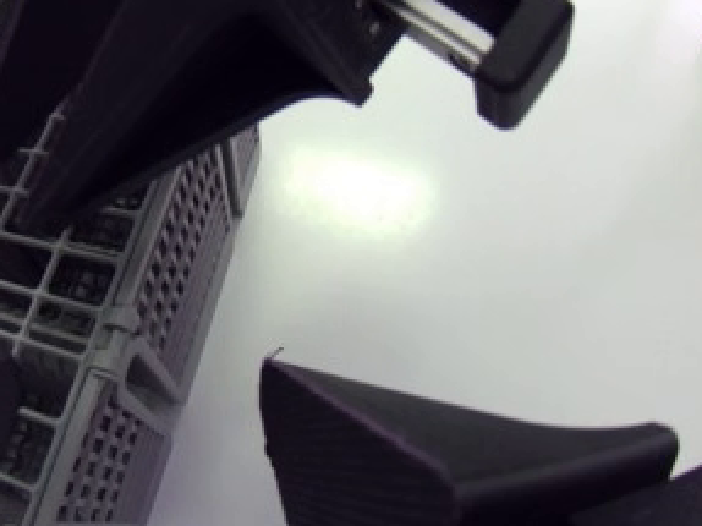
Q: From where this photo was taken, how far away is the spot at pixel (519, 289)? [millimeters]
A: 277 millimeters.
Q: I'd like the distance from the camera to the spot at pixel (412, 307). [millimeters]
A: 266 millimeters.
Q: Estimate the camera's range to the spot at pixel (404, 125). [millimeters]
A: 315 millimeters.
Q: Could you tell me how far apart the spot at pixel (561, 292) and the spot at pixel (519, 289) really are? [millimeters]
A: 25 millimeters.
Q: Depth reading at the spot at pixel (595, 302)? [millimeters]
A: 279 millimeters.
Q: distance from the spot at pixel (424, 265) to the spot at pixel (612, 174)? [millimeters]
A: 146 millimeters.
Q: does the camera sit more than 200 millimeters from the spot at pixel (612, 174)
True or false?
A: True.
